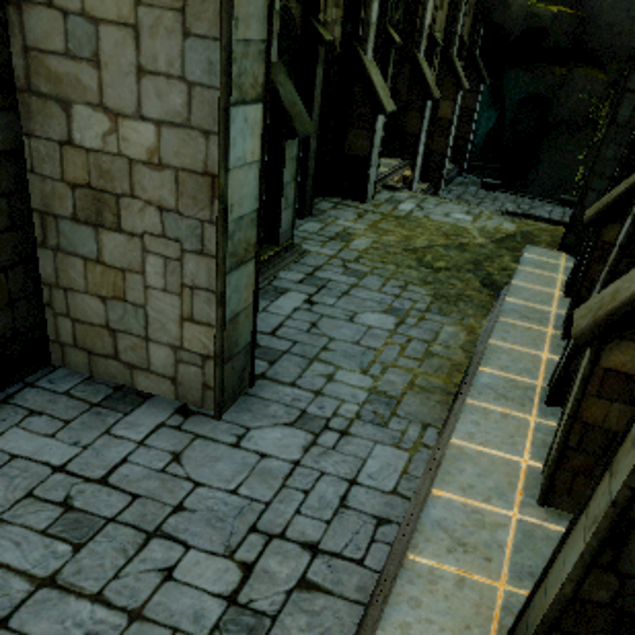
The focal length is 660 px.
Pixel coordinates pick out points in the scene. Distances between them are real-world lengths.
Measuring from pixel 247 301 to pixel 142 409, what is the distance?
190 cm

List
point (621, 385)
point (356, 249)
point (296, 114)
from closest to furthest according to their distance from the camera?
1. point (621, 385)
2. point (296, 114)
3. point (356, 249)

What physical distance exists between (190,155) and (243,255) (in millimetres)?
1245

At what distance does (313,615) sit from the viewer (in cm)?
552

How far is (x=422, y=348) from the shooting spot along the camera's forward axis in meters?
10.9

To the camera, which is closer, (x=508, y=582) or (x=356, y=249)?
(x=508, y=582)

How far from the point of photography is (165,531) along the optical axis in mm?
6382

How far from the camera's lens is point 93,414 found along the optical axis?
818cm

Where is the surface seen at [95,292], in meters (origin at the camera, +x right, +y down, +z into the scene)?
(-2.69, -0.22, 8.50)

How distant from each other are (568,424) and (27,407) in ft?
20.6

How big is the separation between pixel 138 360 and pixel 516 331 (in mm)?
6321

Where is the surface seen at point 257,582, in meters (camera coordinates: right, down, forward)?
(-0.55, 2.48, 5.84)

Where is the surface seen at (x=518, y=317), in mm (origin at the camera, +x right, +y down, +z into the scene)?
(3704, 59, 11910)

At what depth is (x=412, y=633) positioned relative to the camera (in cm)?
506

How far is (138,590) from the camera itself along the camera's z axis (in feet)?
18.5

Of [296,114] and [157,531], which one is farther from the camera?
[296,114]

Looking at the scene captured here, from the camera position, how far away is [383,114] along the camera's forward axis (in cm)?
1831

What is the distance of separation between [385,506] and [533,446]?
7.20 ft

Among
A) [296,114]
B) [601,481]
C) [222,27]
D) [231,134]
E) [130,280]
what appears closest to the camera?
[601,481]

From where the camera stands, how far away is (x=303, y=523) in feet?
21.8

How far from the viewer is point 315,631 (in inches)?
211

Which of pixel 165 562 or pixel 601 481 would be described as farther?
pixel 165 562

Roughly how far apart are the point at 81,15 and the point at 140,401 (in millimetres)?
4202
